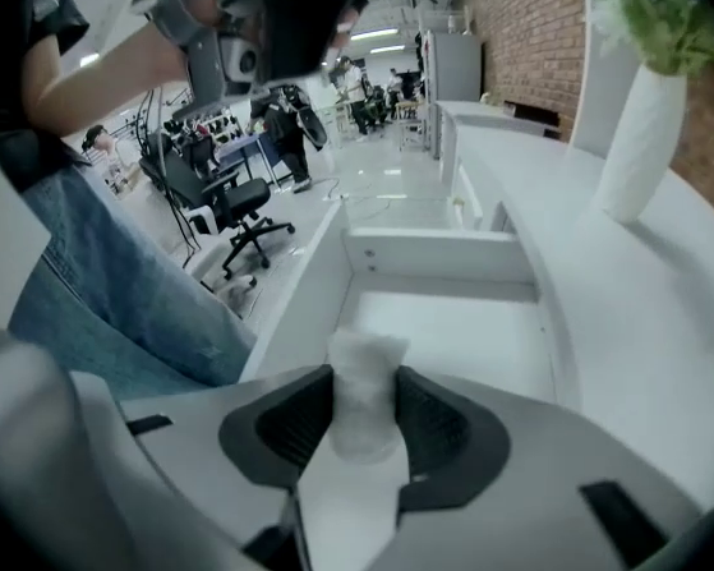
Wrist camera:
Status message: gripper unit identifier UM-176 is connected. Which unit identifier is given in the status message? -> UM-176
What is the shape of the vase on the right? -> The vase is tall and slender, with rounded sides.
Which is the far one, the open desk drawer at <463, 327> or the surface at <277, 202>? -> the surface at <277, 202>
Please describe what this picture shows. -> A gripper with black fingertips holds a small whitish object over an open white drawer, with a person in jeans to the left and a busy, brightly lit workspace in the background.
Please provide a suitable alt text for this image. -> Gripper holding a pale item above an open white drawer in a workspace.
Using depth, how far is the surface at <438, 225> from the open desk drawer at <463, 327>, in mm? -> 1225 millimeters
